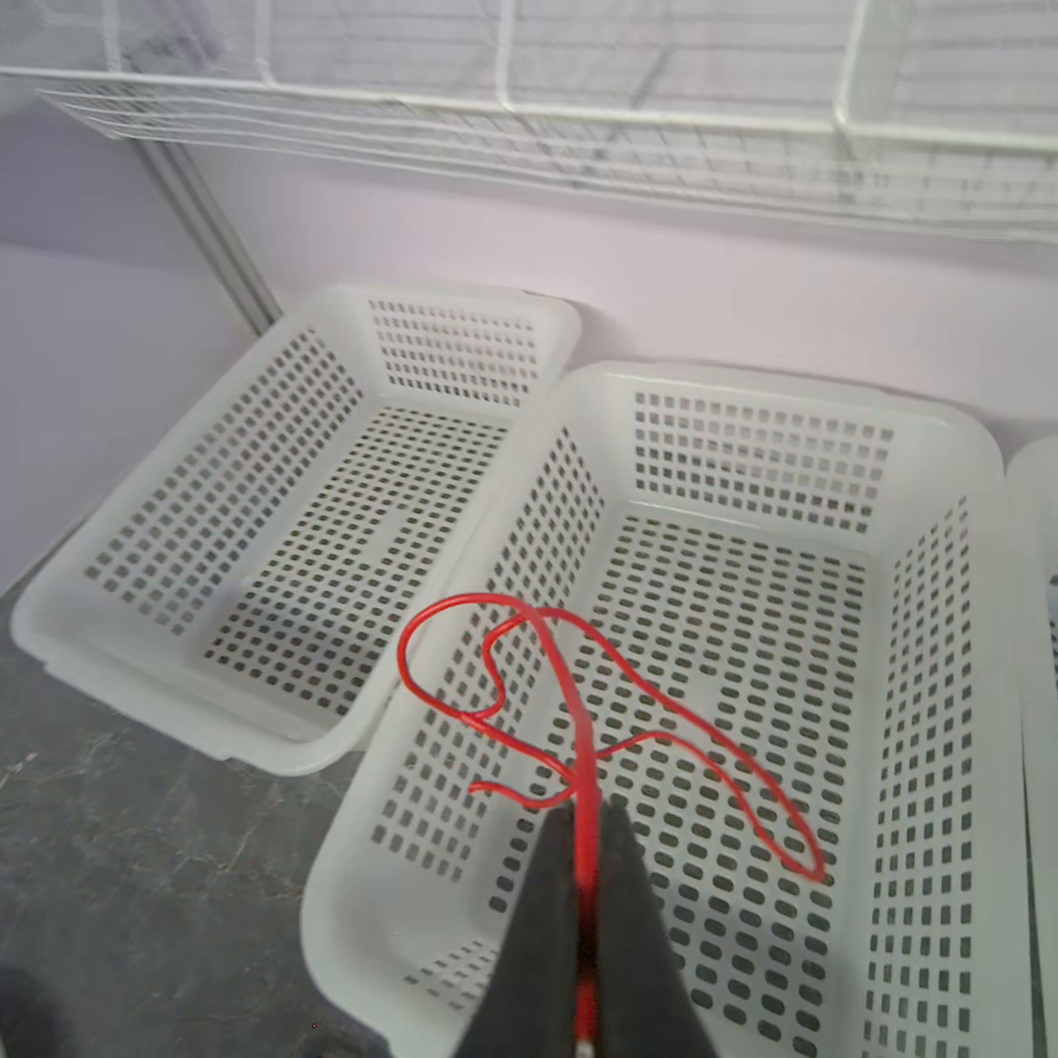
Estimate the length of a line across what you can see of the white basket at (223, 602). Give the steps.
Physical size ≈ 35.6 cm
Edge pixels: (160, 730), (393, 289)
Size in pixels = √((393 - 160)² + (730 - 289)²) = 499 px
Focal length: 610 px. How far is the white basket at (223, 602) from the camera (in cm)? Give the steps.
Distance = focal length · physical size / size in pixels = 610 · 35.6 / 499 = 43.5 cm
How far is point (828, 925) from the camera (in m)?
0.304
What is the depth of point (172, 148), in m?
0.585
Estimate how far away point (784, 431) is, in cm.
39.0
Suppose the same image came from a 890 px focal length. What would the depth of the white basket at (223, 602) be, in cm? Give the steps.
Distance = focal length · physical size / size in pixels = 890 · 35.6 / 499 = 63.5 cm
